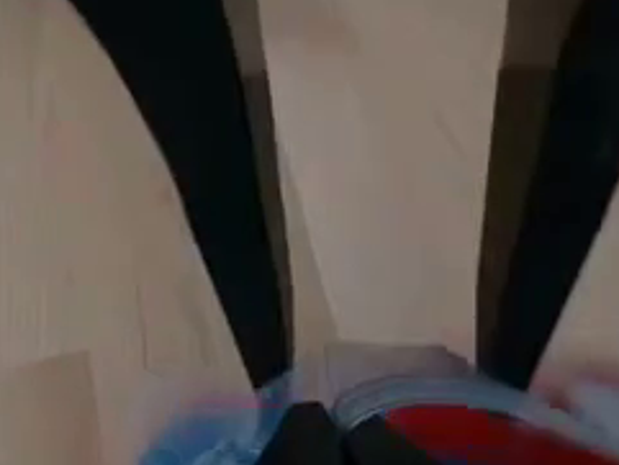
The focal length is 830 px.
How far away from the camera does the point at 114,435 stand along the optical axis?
0.893 ft

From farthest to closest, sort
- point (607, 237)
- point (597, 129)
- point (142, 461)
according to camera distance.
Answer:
point (607, 237) → point (142, 461) → point (597, 129)

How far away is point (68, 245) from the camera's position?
12.25 inches

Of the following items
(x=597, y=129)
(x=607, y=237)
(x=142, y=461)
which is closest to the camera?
(x=597, y=129)

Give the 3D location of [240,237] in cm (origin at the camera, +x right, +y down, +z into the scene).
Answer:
(-1.0, 0.1, 11.8)

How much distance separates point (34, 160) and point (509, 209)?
0.254 m

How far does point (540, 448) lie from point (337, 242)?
189 mm

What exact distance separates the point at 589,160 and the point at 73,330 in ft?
0.729

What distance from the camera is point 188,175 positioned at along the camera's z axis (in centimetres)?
11.5

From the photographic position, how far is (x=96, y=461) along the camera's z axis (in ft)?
0.877

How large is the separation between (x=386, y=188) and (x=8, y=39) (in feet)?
0.591

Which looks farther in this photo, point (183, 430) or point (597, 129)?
point (183, 430)

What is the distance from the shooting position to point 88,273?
30.4 cm

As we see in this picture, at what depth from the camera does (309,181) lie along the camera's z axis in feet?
1.055

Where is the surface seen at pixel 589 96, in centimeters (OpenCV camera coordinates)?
(3.5, -1.7, 10.9)

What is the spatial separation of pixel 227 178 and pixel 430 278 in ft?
0.629

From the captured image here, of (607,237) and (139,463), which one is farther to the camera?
(607,237)

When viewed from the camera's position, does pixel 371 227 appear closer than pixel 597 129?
No

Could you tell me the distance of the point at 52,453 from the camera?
26.9cm

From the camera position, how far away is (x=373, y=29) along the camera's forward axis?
0.360 metres

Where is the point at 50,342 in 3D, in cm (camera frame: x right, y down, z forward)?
(-9.3, 3.9, 29.0)

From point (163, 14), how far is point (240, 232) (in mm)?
31

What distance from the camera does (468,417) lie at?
0.119 meters
